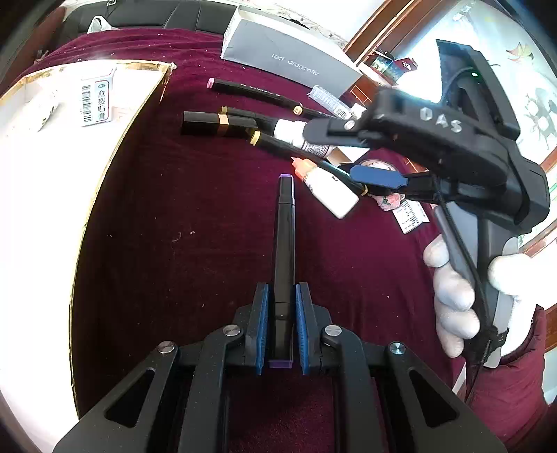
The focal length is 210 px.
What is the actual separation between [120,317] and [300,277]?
0.394 ft

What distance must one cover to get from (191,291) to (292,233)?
72 millimetres

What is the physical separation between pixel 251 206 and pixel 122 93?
0.183 meters

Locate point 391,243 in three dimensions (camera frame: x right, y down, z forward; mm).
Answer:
(136, 9, 235)

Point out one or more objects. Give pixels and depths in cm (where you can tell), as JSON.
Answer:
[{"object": "maroon cloth", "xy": [195, 215], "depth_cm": 13.5}, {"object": "small barcoded box", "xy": [98, 101]}]

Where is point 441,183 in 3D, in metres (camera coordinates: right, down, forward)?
(0.115, -0.038, 0.115)

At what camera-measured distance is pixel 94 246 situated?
0.297 feet

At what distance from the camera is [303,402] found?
0.106m

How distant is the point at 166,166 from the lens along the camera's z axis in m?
0.140

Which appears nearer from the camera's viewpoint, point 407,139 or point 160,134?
point 407,139

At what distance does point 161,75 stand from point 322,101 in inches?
12.76

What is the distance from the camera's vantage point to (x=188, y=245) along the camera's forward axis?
123mm

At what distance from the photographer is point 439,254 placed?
0.372ft

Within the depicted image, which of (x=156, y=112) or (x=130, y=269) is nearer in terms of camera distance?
(x=130, y=269)

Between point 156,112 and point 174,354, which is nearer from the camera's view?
point 174,354

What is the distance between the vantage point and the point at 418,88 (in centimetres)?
84.8

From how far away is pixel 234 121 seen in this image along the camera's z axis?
0.583 feet

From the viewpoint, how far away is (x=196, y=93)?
20.2 centimetres
